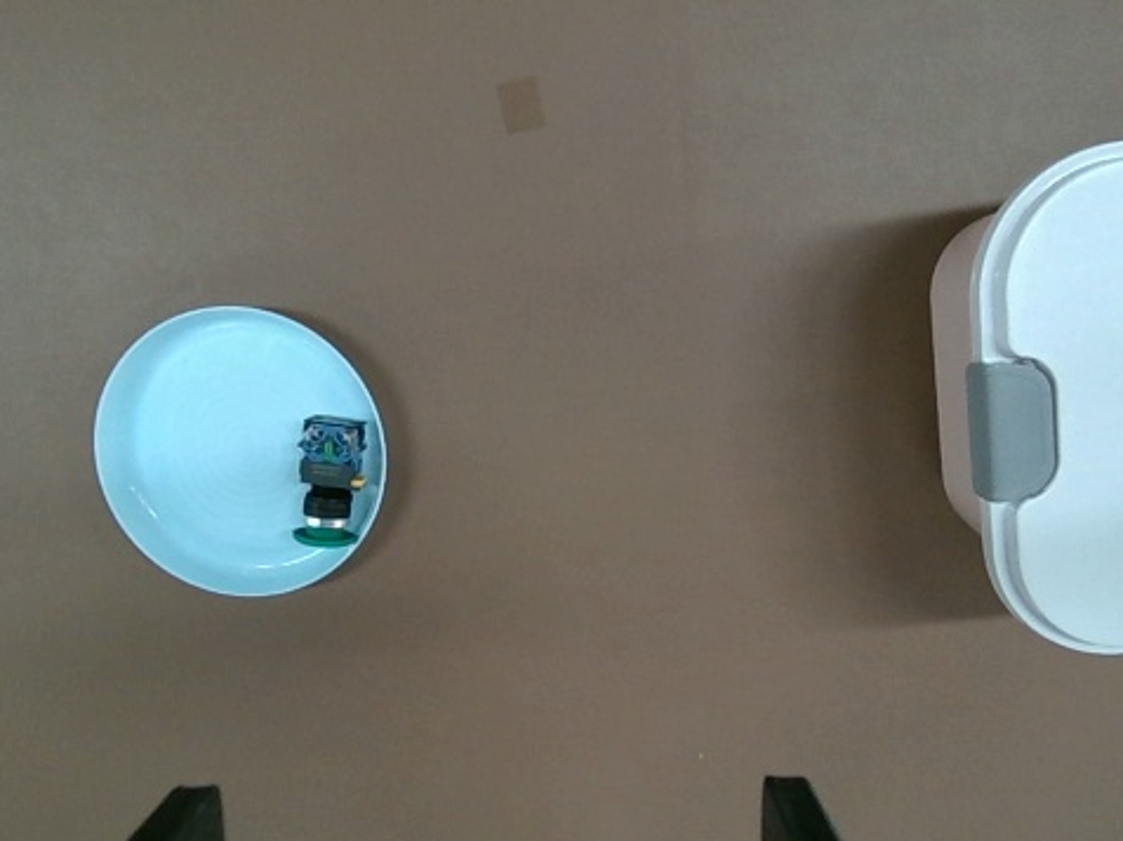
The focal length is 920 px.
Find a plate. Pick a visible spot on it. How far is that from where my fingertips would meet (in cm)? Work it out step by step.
Where the fingertips would meet: at (498, 798), depth ~ 16.4 cm
Plate: at (206, 401), depth ~ 58.1 cm
Forward = object depth - fingertip depth = 58.1 - 16.4 = 41.7 cm
Right of the fingertips ~ -21.3 cm
Down from the fingertips ~ -9.5 cm
Distance = sqrt(forward**2 + right**2 + down**2) = sqrt(41.7**2 + (-21.3)**2 + (-9.5)**2) = 47.8 cm
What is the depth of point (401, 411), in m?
0.577
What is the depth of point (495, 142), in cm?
54.2
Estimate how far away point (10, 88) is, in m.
0.549
